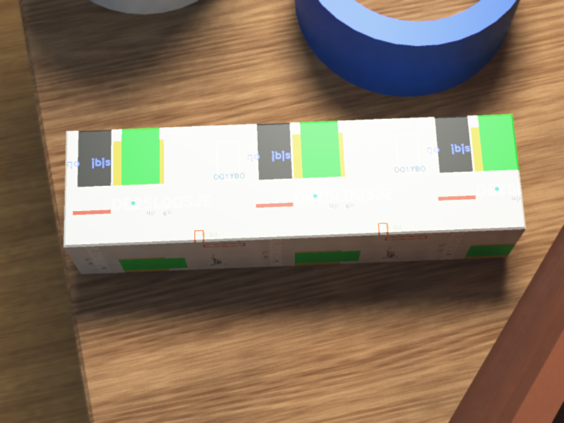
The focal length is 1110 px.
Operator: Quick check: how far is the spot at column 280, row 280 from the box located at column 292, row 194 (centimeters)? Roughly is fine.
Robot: 5 centimetres.
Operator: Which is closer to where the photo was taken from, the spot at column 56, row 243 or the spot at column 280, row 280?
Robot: The spot at column 280, row 280.
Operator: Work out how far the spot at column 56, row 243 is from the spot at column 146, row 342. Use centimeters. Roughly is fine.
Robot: 83 centimetres.
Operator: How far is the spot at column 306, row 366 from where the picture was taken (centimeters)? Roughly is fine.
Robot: 44 centimetres.
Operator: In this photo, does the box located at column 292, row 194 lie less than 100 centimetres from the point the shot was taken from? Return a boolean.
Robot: True
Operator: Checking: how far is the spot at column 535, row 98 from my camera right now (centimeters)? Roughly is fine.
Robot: 48 centimetres.
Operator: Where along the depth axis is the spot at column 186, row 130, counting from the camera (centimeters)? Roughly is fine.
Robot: 43 centimetres.
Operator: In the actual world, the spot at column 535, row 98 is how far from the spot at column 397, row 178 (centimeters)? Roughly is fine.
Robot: 9 centimetres.
